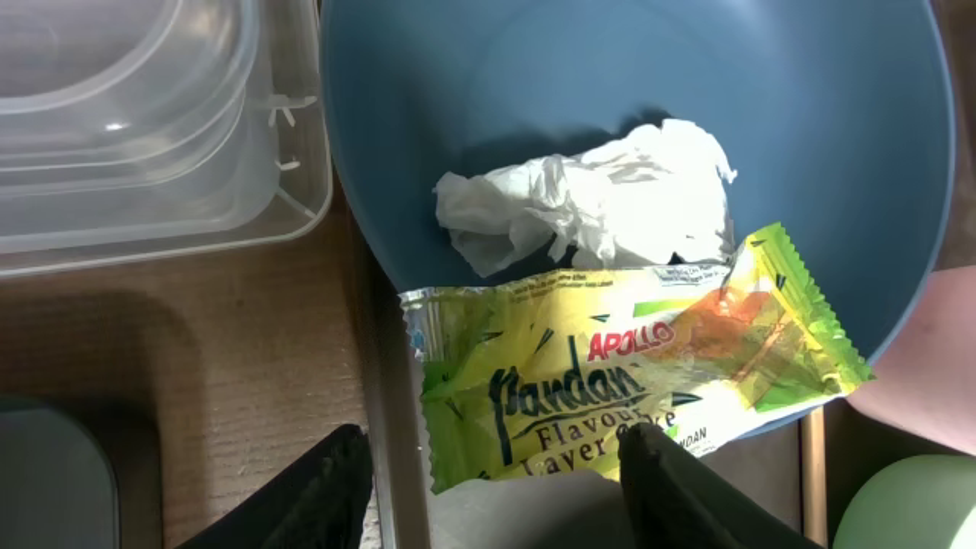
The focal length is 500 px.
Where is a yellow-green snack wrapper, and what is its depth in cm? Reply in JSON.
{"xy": [699, 349], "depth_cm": 13.5}
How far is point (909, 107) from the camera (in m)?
0.169
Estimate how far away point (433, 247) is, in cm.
14.8
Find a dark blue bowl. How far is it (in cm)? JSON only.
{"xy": [476, 84], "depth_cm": 17.1}
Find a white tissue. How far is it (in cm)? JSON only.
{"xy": [629, 199], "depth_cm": 14.5}
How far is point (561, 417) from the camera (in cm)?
11.0
